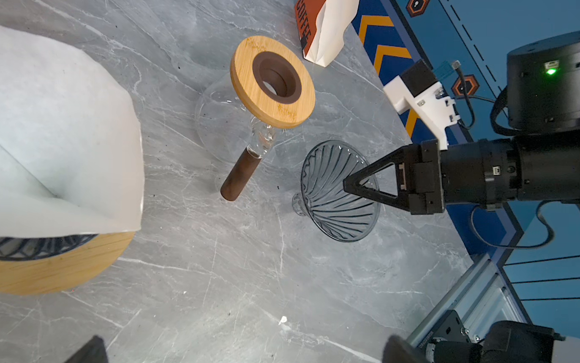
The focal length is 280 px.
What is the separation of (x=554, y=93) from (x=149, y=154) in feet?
1.221

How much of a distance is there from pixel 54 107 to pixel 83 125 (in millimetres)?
15

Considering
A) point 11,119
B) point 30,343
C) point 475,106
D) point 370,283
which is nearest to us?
point 11,119

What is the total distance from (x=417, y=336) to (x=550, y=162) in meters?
0.310

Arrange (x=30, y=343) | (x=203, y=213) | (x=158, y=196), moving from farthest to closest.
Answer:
(x=203, y=213)
(x=158, y=196)
(x=30, y=343)

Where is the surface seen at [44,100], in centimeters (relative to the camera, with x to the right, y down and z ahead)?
(-12.7, -3.9, 13.1)

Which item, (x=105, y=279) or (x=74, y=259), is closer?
(x=74, y=259)

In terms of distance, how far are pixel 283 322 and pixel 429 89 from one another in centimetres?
29.1

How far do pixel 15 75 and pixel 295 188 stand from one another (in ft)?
1.130

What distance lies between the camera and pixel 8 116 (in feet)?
0.421

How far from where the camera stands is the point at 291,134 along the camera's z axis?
46.5cm

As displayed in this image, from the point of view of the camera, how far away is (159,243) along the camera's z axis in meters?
0.290

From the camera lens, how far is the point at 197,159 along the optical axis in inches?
13.79

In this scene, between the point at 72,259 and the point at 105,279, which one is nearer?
the point at 72,259

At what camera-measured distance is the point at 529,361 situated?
0.362m

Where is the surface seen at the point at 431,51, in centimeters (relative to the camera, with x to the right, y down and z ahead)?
(29.6, -26.1, 67.6)

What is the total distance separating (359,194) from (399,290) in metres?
0.220

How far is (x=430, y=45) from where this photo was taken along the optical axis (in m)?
0.675

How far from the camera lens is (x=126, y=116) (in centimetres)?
13.3

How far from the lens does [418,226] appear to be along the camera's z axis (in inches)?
22.78

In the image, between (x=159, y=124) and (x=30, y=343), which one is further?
(x=159, y=124)

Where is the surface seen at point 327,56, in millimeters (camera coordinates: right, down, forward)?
(65, -219, 562)

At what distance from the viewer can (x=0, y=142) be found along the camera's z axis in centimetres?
13.6
